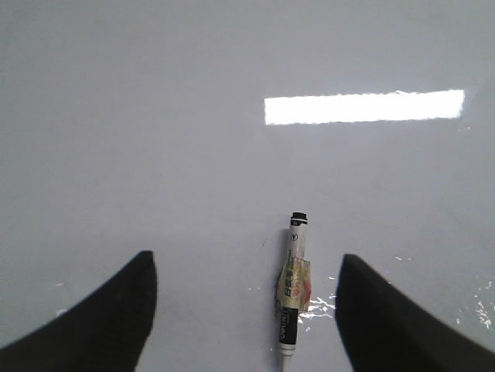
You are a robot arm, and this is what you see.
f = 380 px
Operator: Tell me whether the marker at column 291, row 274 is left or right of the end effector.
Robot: right
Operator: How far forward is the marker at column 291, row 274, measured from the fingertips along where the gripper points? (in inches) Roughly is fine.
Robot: 7
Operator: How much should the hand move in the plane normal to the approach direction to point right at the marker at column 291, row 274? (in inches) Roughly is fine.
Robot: 2 to the right and 5 down
